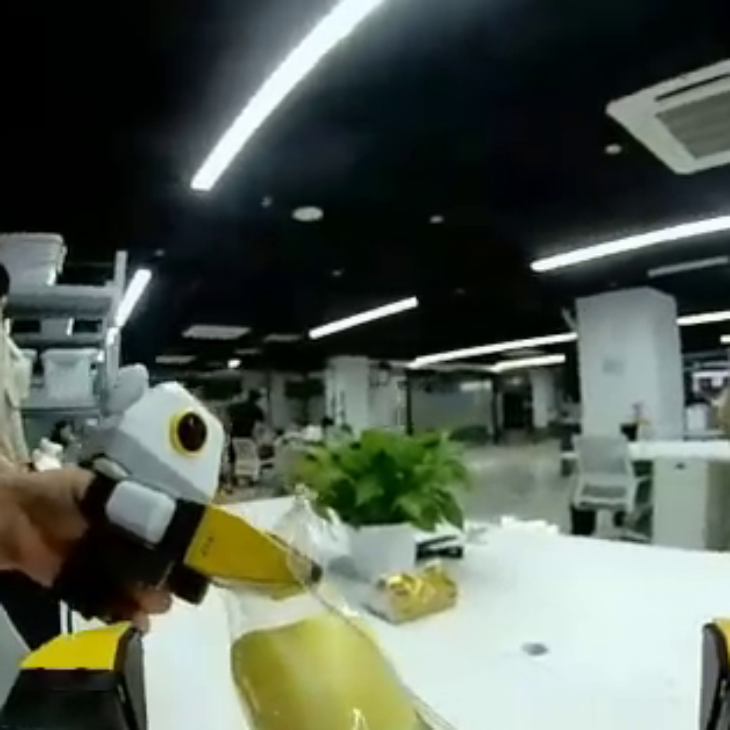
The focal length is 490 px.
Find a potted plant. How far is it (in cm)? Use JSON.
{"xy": [394, 484], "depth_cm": 95.6}
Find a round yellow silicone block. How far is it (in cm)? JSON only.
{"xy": [331, 717], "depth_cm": 13.2}
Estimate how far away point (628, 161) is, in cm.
252.8
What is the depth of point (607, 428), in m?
5.365
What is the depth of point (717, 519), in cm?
277.9
